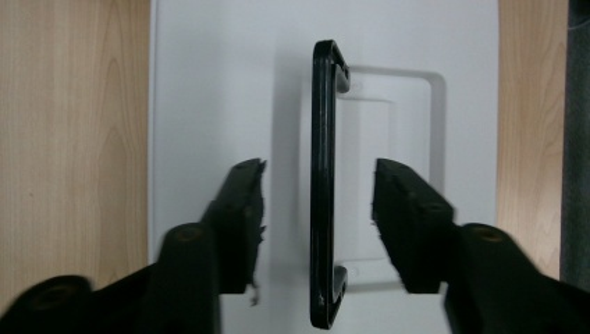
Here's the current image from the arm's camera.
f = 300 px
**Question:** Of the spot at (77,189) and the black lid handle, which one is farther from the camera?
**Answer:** spot at (77,189)

